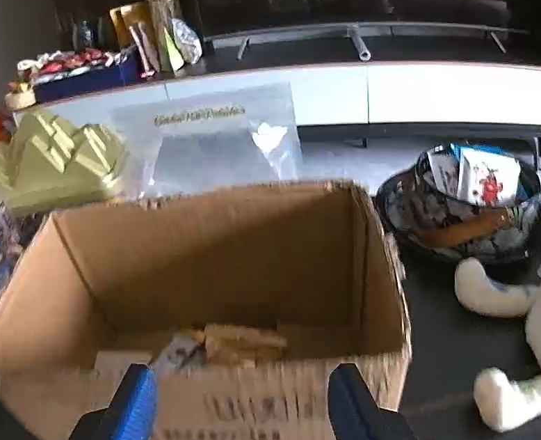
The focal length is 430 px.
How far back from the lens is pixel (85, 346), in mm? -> 325 mm
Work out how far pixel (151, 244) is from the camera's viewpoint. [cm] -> 31.6 cm
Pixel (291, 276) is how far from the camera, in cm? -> 33.3 cm
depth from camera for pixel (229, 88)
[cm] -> 131.5 cm
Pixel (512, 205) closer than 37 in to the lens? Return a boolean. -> true
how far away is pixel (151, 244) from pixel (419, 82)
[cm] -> 118.0 cm
